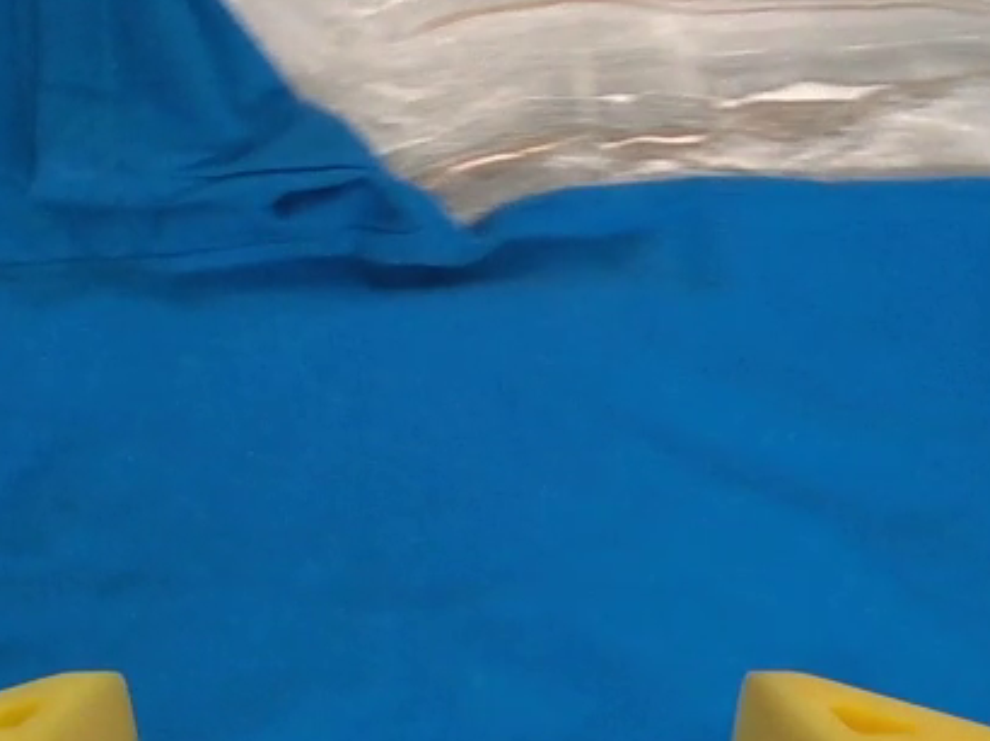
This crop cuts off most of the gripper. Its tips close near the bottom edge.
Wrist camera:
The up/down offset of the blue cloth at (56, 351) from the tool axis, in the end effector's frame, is 23 millimetres down.
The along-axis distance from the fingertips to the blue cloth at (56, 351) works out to 139 millimetres.
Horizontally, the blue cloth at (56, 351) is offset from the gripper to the left.
